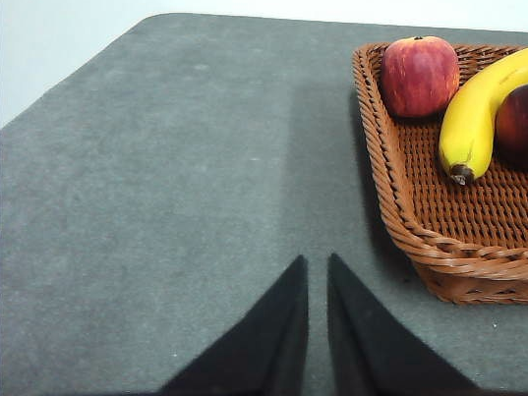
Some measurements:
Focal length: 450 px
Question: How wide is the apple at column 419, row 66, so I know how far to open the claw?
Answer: 2.6 in

